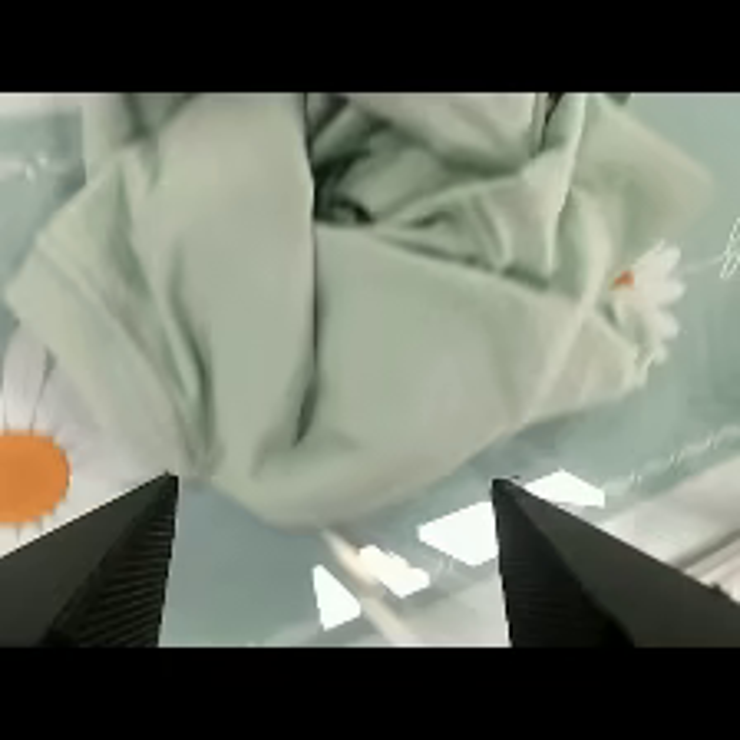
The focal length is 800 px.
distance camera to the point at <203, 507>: 32.4 cm
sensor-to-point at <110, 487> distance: 30.3 cm
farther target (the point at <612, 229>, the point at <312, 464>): the point at <612, 229>
